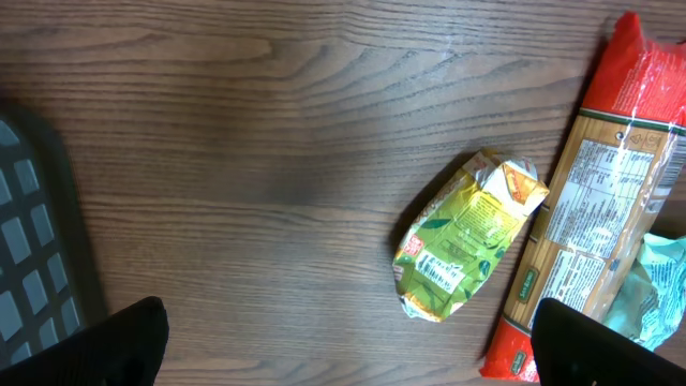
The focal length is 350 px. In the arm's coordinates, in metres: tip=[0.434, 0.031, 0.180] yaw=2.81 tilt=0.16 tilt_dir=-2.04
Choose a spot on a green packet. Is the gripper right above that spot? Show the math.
Green packet: at (468, 236)
Where the gripper would land: (339, 165)
Offset right in the picture ≈ 0.092 m
Offset up in the picture ≈ -0.040 m
Picture right, in the arm's axes = (cos(yaw), sin(yaw)) = (cos(2.81), sin(2.81)) = (-0.946, 0.326)
Picture up, in the arm's axes = (-sin(yaw), cos(yaw)) = (-0.326, -0.946)
Move = offset right × picture right + offset up × picture up = 0.092 × (-0.946, 0.326) + (-0.040) × (-0.326, -0.946) = (-0.074, 0.068) m
Goal = tip + move = (0.434, 0.031) + (-0.074, 0.068) = (0.360, 0.099) m
Length of the move = √((-0.074)² + 0.068²) = 0.100 m
Lined up (within 0.02 m)? 0.100 ≥ 0.02, so no
